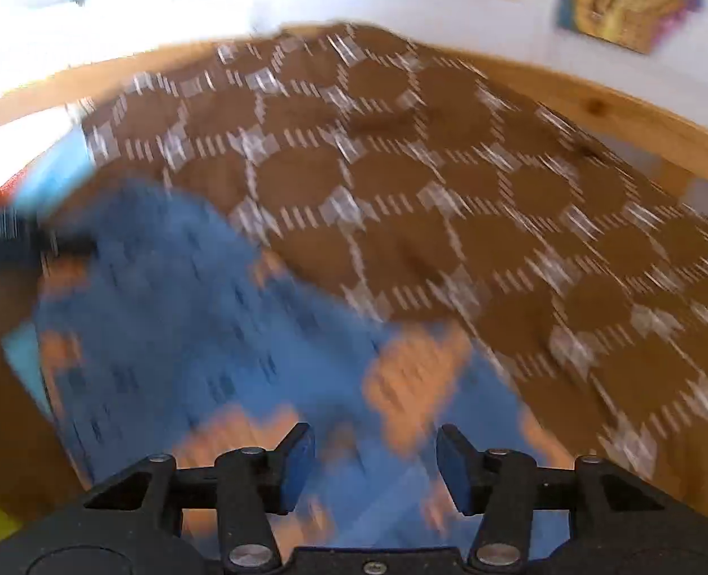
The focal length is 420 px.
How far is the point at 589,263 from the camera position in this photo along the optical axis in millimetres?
312

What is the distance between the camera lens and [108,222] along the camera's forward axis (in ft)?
0.87

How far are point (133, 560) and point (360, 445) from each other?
18.1cm

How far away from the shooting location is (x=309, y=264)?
0.31 metres

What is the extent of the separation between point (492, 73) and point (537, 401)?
1.304ft

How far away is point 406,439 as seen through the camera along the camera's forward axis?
0.22 m

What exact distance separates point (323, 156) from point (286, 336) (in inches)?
6.16

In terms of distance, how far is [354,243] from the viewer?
1.023 ft

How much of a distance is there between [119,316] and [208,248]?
77mm

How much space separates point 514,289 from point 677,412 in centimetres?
14.7

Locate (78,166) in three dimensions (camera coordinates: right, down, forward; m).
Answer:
(-0.215, -0.100, 0.268)

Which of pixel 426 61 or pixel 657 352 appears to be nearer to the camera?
pixel 657 352

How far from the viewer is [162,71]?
1.091 feet

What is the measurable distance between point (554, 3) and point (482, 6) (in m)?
0.10

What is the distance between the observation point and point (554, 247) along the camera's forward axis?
1.029ft

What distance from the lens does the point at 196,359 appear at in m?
0.24

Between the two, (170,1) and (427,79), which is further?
(170,1)

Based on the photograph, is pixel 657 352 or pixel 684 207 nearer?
pixel 657 352

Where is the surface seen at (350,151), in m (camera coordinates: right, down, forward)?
(-0.004, -0.115, 0.342)

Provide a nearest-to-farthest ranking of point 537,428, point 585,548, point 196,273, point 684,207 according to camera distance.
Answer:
point 585,548
point 537,428
point 196,273
point 684,207

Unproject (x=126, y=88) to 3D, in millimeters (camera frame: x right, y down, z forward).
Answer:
(-205, -184, 308)

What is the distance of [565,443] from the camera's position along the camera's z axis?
0.686ft

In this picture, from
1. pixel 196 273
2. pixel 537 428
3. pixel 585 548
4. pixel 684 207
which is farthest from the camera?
pixel 684 207
